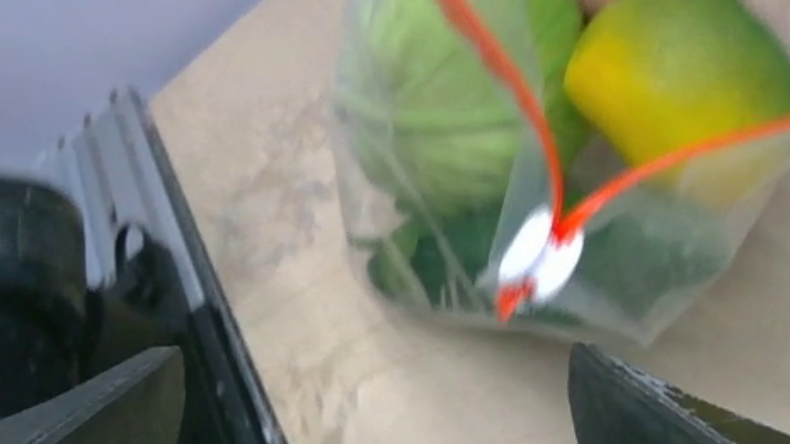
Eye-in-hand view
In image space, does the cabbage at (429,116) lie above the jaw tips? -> yes
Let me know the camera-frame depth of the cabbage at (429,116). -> around 25.4 centimetres
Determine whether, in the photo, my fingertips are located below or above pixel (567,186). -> below
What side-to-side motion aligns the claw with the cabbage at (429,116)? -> right 2.1 centimetres
